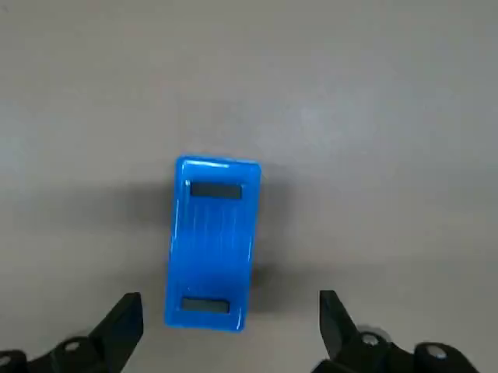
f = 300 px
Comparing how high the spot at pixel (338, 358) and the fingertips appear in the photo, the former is lower.
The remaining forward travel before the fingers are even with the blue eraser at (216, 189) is 29 mm.
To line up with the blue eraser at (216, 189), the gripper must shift left.
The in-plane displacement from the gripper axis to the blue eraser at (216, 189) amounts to 11 mm left and 50 mm up.
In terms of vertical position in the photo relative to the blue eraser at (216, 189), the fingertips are further down.
